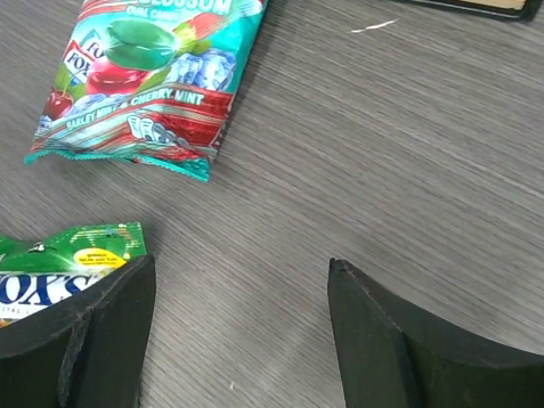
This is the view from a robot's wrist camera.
Q1. Which sits in front relative to the camera, the point at <156, 40> or the point at <464, 244>?
Options: the point at <156, 40> | the point at <464, 244>
A1. the point at <464, 244>

Q2. Does the camera see the point at <536, 329> at a greater distance than the point at <440, 26>?
Options: Yes | No
A2. No

Q3. Could you estimate how far the point at <372, 282> is from the camera?
Options: 20cm | 35cm | 59cm | 12cm
A3. 12cm

